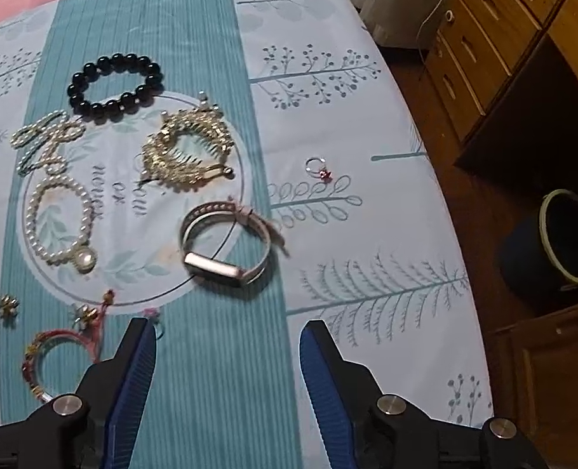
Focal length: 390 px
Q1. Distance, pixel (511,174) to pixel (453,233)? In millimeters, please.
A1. It comes to 1014 millimeters.

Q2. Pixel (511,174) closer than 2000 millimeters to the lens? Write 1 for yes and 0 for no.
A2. 1

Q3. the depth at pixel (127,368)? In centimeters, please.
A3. About 8.6 centimeters.

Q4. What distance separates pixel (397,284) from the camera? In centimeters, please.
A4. Depth: 28.1 centimeters.

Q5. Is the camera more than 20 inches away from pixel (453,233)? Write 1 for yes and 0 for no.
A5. 0

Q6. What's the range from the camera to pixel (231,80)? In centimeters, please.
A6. About 34.1 centimeters.

